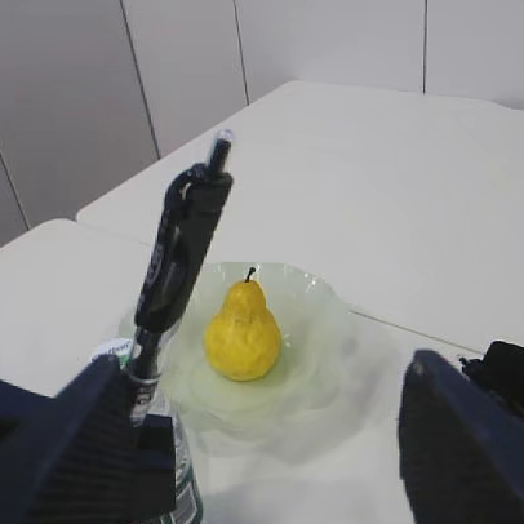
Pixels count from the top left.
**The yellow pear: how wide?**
6.7 cm

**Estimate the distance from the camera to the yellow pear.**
56.6 cm

